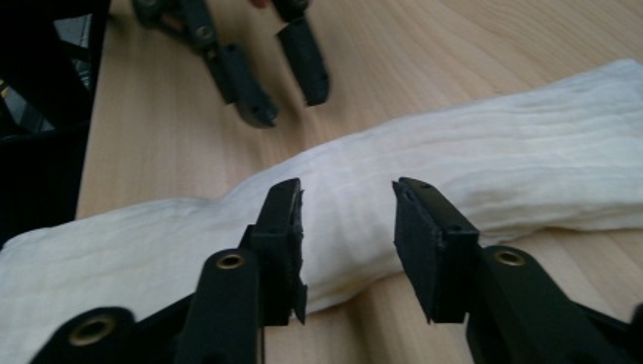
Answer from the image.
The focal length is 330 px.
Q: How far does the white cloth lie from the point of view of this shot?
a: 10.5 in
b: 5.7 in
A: b
